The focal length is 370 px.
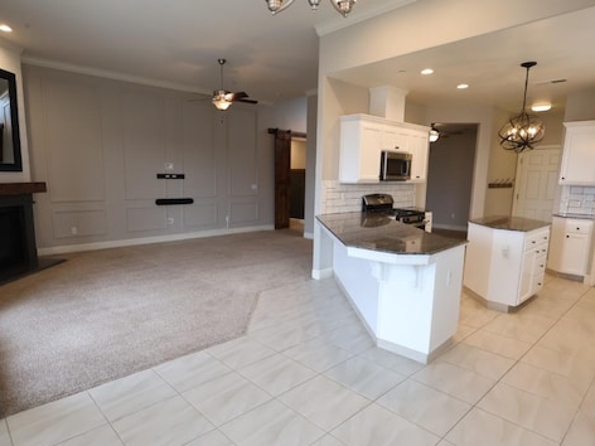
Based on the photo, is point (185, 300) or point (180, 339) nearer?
point (180, 339)

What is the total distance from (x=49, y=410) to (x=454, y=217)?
9477 mm

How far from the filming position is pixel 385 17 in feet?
12.7

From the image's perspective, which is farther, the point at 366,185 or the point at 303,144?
the point at 303,144

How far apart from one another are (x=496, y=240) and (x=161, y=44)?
478 cm

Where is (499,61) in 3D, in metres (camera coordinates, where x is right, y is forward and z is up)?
(2.10, 4.04, 1.69)

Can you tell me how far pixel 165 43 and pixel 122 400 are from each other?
4452 mm

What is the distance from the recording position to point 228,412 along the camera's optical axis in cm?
210

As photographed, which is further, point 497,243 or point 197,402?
point 497,243

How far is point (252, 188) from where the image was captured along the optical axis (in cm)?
862

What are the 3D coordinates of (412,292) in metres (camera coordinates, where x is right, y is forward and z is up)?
(0.86, 2.79, -0.53)

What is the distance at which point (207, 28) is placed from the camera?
4.34 meters

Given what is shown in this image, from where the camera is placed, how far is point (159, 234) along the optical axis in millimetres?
7208

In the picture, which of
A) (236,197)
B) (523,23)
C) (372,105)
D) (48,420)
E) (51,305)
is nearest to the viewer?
(48,420)

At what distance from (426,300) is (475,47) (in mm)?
2422

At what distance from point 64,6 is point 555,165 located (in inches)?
320

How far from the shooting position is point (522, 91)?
18.7 ft

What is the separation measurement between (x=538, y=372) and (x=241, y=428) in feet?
7.20

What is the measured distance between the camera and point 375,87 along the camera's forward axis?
5188 mm

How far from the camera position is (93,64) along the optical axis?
5.84 metres

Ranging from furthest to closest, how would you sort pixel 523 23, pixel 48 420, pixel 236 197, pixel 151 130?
1. pixel 236 197
2. pixel 151 130
3. pixel 523 23
4. pixel 48 420

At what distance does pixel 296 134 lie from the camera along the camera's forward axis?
372 inches

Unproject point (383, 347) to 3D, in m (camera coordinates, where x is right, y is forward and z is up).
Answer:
(0.69, 2.99, -1.01)
